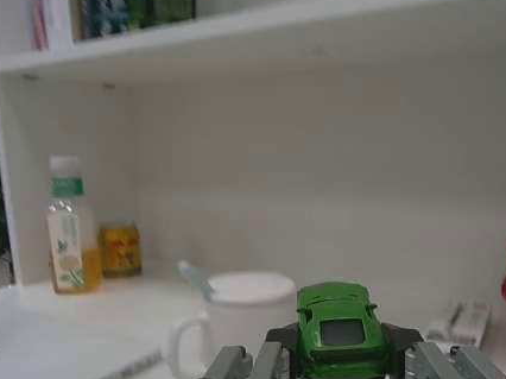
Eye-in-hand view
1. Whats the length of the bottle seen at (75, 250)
8.0 inches
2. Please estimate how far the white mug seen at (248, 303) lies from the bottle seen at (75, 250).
17.1 inches
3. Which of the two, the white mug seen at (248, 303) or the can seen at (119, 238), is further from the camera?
the can
